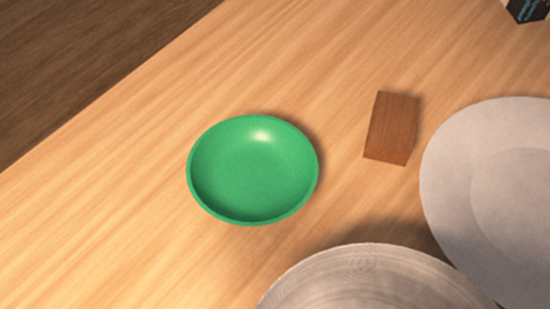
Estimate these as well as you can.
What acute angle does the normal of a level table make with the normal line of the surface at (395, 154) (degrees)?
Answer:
90°
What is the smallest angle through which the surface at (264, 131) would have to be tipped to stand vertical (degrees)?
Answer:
43°
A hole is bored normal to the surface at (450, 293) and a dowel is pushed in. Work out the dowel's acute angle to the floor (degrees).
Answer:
8°
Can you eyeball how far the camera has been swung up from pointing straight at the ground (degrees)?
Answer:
34°
